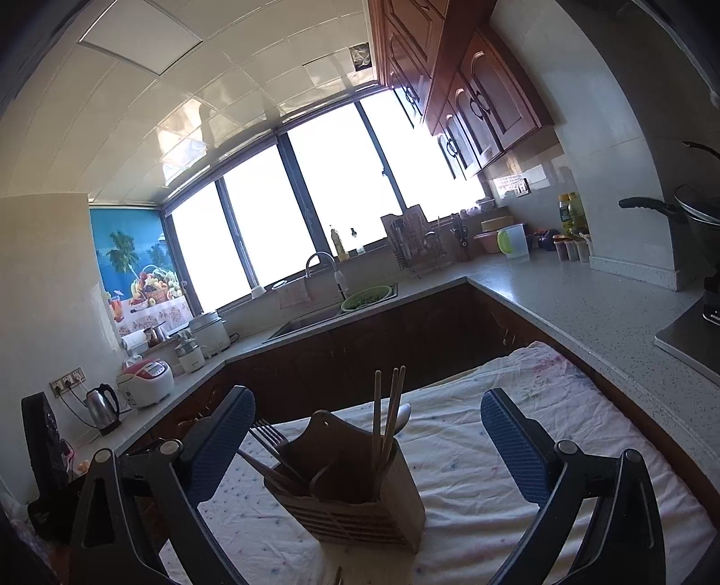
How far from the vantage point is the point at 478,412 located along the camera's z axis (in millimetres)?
429

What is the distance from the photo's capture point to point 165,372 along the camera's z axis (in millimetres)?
1107

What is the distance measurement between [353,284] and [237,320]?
3.289 feet

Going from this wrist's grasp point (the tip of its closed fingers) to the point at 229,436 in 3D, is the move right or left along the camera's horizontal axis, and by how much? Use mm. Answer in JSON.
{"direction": "left", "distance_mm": 50}

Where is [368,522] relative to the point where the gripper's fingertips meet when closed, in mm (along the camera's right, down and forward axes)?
(2, 177, 89)

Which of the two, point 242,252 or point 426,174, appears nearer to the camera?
point 426,174

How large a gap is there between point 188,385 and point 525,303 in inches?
59.47

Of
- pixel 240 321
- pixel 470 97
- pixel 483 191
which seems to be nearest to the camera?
pixel 470 97

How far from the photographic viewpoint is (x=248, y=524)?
1.068 ft

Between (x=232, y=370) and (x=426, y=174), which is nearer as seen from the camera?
(x=232, y=370)

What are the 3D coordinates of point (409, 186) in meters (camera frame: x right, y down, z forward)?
(0.317, -0.896, 1.875)

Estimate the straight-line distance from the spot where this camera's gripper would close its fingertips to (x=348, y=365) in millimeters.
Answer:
1315

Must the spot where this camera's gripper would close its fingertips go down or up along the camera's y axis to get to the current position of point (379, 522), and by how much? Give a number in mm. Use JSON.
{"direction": "down", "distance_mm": 173}

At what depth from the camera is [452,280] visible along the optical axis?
1.271 m

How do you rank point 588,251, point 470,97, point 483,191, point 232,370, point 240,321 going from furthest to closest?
point 240,321 → point 483,191 → point 232,370 → point 470,97 → point 588,251

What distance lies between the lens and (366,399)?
144.8 centimetres

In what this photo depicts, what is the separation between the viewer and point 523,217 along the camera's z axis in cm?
144.5

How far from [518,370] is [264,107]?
210.7 cm

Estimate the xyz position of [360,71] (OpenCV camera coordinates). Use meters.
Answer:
(-0.037, -1.673, 1.416)

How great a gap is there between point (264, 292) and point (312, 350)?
0.836 metres

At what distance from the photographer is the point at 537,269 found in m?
0.886

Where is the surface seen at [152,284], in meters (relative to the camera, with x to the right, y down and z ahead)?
(-1.750, -0.205, 1.773)

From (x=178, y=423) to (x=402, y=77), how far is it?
2.176 meters

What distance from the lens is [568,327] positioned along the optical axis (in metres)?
0.446

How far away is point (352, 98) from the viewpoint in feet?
5.599

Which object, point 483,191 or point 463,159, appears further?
point 483,191

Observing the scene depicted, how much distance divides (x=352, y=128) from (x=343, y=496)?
2227mm
